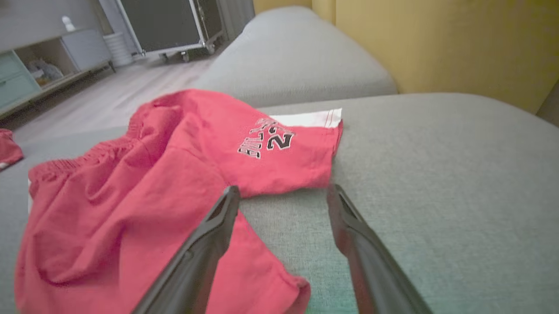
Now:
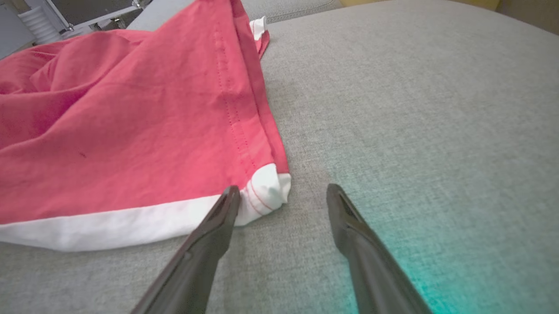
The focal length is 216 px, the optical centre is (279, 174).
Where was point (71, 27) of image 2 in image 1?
[144, 53]
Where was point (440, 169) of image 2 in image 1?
[498, 290]
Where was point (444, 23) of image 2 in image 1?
[499, 135]
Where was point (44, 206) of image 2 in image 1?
hidden
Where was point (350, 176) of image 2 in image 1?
[425, 283]
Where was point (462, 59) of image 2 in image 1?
[517, 180]
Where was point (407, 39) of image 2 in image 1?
[466, 150]
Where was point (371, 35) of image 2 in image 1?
[433, 139]
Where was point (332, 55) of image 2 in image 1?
[401, 155]
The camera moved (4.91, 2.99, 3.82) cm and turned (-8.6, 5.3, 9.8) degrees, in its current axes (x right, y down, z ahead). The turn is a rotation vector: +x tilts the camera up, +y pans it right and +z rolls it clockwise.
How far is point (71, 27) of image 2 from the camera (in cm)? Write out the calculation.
Match in image 1: (144, 53)
Lens distortion: too large to triangulate
Depth ~ 184.5 cm
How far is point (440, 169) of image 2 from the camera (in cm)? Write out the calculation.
Match in image 1: (498, 290)
Lens distortion: too large to triangulate
Depth ~ 10.1 cm
